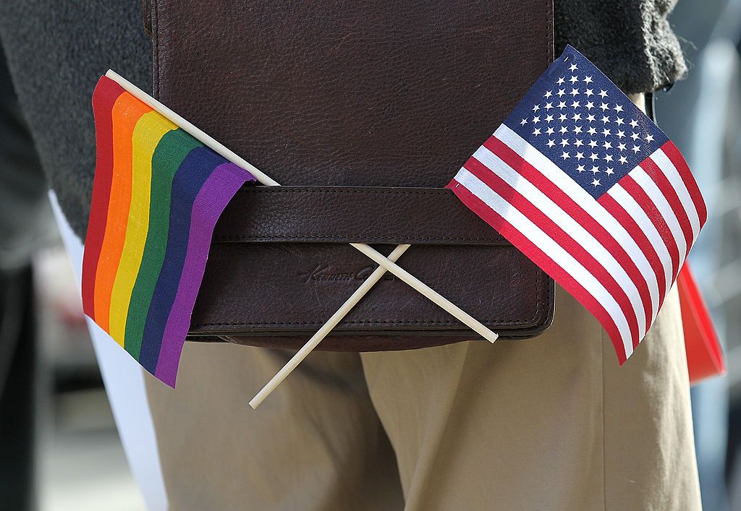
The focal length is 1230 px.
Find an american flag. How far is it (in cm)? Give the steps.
Position in the image: (590, 196)
Edge pixels: (527, 93), (656, 313)
Apparent size = sqrt((656 - 527)^2 + (313 - 93)^2) = 255 px
Physical size ≈ 14.0 cm
Depth = focal length * physical size / apparent size = 1230 * 14.0 / 255 = 67.5 cm
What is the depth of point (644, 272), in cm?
67.6
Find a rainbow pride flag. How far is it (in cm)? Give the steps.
Position in the image: (149, 228)
Edge pixels: (149, 108), (149, 369)
Apparent size = 369 - 108 = 261 px
Physical size ≈ 14.9 cm
Depth = focal length * physical size / apparent size = 1230 * 14.9 / 261 = 70.2 cm
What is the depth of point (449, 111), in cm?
68.6
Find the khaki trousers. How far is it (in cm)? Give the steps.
Position in the image: (435, 425)
Edge pixels: (158, 436), (687, 418)
Apparent size = sqrt((687 - 158)^2 + (436 - 418)^2) = 529 px
Physical size ≈ 32.2 cm
Depth = focal length * physical size / apparent size = 1230 * 32.2 / 529 = 74.9 cm
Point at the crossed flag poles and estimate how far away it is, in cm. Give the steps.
Position in the image: (361, 247)
Edge pixels: (106, 72), (494, 339)
Apparent size = sqrt((494 - 106)^2 + (339 - 72)^2) = 471 px
Physical size ≈ 26.1 cm
Depth = focal length * physical size / apparent size = 1230 * 26.1 / 471 = 68.2 cm
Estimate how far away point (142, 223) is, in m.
0.70
